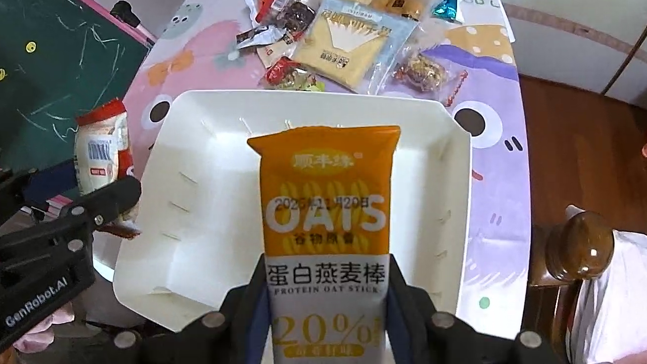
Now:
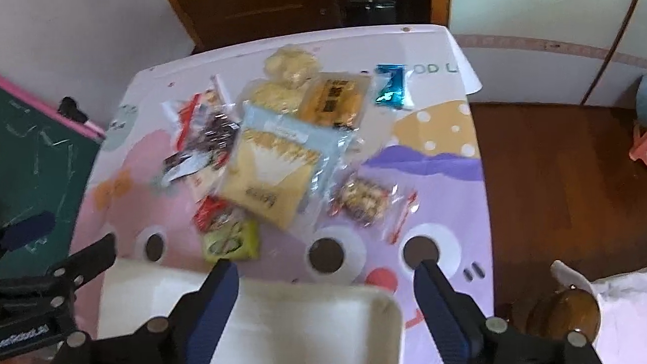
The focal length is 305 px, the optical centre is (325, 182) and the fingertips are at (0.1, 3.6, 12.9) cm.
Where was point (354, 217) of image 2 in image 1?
[415, 83]
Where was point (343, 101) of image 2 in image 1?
[409, 3]
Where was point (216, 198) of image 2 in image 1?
[290, 59]
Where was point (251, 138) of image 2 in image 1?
[328, 17]
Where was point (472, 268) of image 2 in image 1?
[512, 140]
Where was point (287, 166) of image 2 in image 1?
[361, 38]
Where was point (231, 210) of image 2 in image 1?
[304, 67]
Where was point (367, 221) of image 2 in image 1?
[427, 86]
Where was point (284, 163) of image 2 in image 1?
[359, 35]
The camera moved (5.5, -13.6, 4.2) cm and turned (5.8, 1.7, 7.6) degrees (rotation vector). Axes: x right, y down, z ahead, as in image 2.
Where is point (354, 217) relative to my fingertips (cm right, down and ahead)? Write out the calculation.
Match in image 1: (415, 83)
Lens distortion: too large to triangulate
Estimated depth: about 33.5 cm
Right of the camera = (x - centre x) * depth / focal length = (354 - 325) * 33.5 / 305 = 3.2 cm
Down from the camera = (y - centre y) * depth / focal length = (217 - 182) * 33.5 / 305 = 3.8 cm
From the fingertips = (right, down, depth) - fingertips = (3.2, 3.8, 33.5) - (0.1, 3.6, 12.9) = (3.1, 0.2, 20.6) cm
Between the fingers? no
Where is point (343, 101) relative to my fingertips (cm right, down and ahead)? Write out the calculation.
Match in image 1: (409, 3)
Lens distortion: too large to triangulate
Estimated depth: about 35.1 cm
Right of the camera: about 2.2 cm
Down from the camera: about -9.6 cm
From the fingertips = (right, down, depth) - fingertips = (2.2, -9.6, 35.1) - (0.1, 3.6, 12.9) = (2.1, -13.2, 22.2) cm
Between the fingers? no
